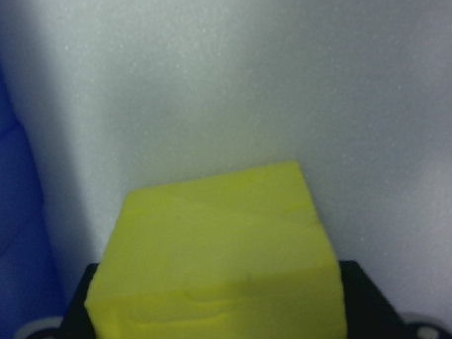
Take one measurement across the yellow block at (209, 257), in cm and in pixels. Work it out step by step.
True size ≈ 6.2 cm
Opposite edges: (103, 257), (334, 257)
Size in pixels = 334 - 103 = 231 px
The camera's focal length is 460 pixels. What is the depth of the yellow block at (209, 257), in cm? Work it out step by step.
Depth = focal length · true size / size in pixels = 460 · 6.2 / 231 = 12.3 cm
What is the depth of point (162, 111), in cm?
16.2
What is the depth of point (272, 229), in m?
0.13
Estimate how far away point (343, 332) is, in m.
0.11
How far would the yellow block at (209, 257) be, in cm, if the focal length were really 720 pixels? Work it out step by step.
Depth = focal length · true size / size in pixels = 720 · 6.2 / 231 = 19.3 cm
